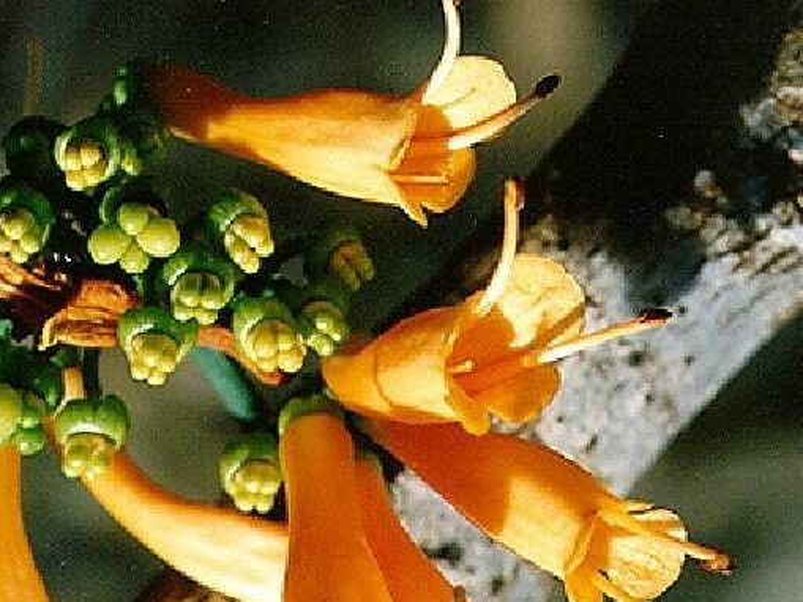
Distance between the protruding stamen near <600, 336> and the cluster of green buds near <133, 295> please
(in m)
Best guess: 0.04 m.
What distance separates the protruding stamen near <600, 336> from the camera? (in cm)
Close to 18 cm.
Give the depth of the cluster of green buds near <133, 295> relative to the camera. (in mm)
197 mm.
